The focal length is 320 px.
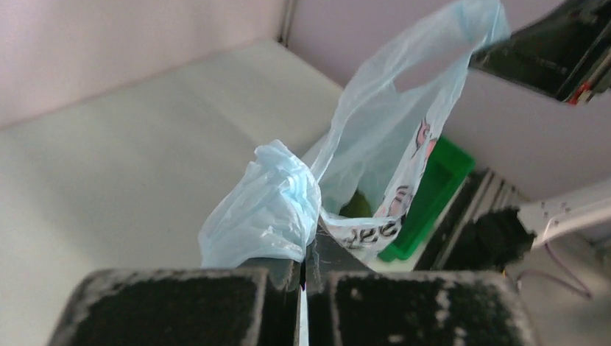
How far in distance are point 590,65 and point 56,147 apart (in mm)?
752

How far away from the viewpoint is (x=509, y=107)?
2.353 ft

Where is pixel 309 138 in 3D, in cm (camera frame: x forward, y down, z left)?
(74.0, -8.0, -0.9)

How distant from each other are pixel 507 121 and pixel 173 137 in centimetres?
76.0

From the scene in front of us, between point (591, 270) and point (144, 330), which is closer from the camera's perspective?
point (144, 330)

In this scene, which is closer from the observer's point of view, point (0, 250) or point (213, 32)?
point (0, 250)

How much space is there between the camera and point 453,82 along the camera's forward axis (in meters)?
0.288

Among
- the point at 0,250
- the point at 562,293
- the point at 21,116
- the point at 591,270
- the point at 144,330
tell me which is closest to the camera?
the point at 144,330

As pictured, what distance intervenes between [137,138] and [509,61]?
0.620m

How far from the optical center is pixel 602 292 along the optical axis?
0.666 meters

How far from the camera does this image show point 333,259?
85mm

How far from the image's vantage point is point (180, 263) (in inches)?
19.57

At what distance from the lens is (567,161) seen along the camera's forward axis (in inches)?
27.83

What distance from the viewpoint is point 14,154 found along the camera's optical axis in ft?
1.778

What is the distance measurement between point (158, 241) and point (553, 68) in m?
0.549

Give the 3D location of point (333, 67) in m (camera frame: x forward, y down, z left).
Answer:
(0.977, -0.326, -0.088)

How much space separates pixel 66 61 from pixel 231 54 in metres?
0.397

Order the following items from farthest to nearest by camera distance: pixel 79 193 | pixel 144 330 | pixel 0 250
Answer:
1. pixel 79 193
2. pixel 0 250
3. pixel 144 330

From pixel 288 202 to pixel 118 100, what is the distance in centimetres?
71.4

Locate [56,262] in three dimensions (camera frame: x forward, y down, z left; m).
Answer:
(0.456, 0.129, 0.359)

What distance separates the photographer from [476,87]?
0.752 m

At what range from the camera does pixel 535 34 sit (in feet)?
0.860

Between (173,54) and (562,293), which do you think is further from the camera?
(173,54)
